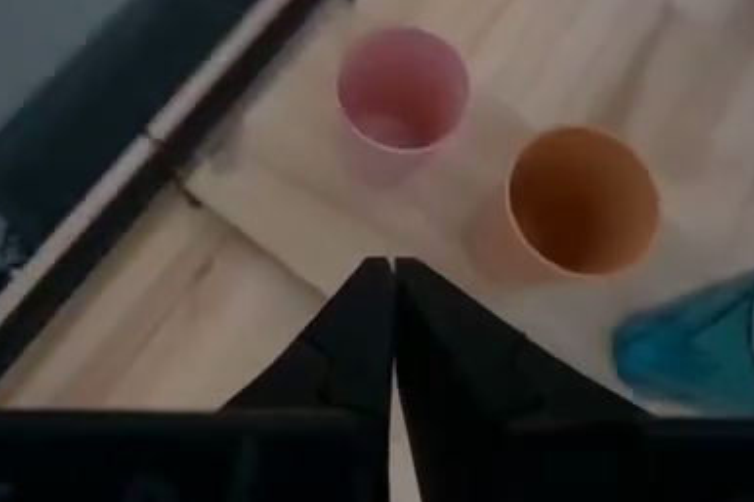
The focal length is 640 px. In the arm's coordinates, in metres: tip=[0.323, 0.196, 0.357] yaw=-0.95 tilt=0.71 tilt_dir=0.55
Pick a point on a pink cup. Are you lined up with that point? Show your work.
Pink cup: pixel (399, 90)
Spot straight below the gripper: (328, 390)
Offset right in the image ≈ 0.047 m
Offset up in the image ≈ 0.194 m
Image right, in the arm's axes = (cos(yaw), sin(yaw)) = (cos(-0.95), sin(-0.95)) = (0.582, -0.813)
Image up, in the arm's axes = (-sin(yaw), cos(yaw)) = (0.813, 0.582)
Move = offset right × image right + offset up × image up = 0.047 × (0.582, -0.813) + 0.194 × (0.813, 0.582) = (0.185, 0.075) m
Goal = tip + move = (0.323, 0.196) + (0.185, 0.075) = (0.508, 0.271) m
Length of the move = √(0.185² + 0.075²) = 0.200 m
Lined up (within 0.02 m)? 0.200 ≥ 0.02, so no
